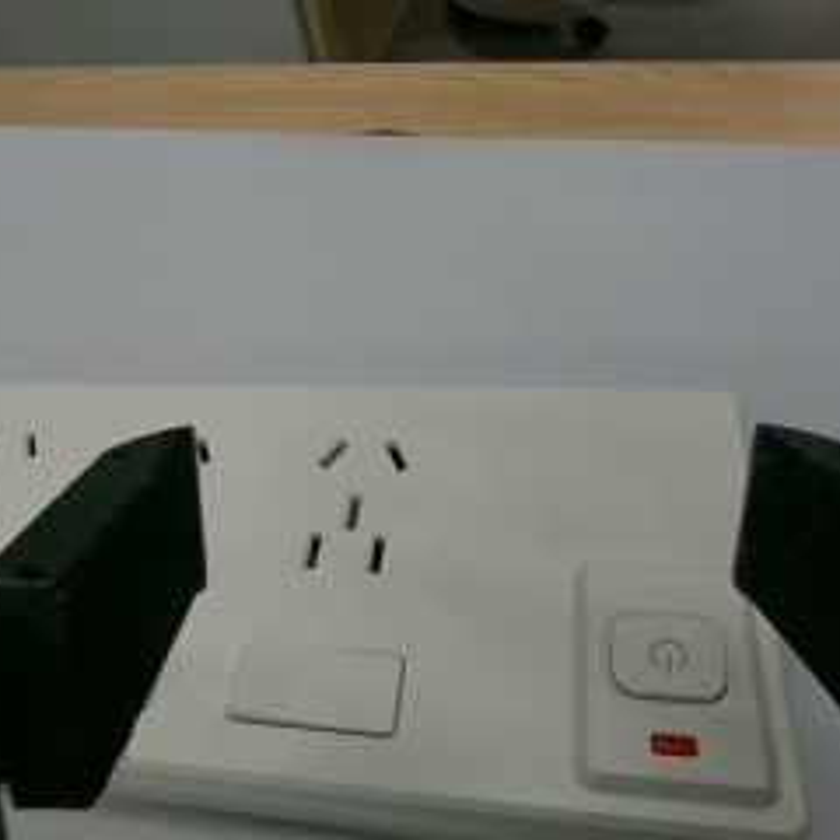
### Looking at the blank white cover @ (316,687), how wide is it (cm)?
1.3 cm

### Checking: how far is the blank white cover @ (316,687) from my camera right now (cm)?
13.0 cm

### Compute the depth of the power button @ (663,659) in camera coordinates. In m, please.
0.123 m

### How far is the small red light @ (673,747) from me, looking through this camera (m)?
0.115 m

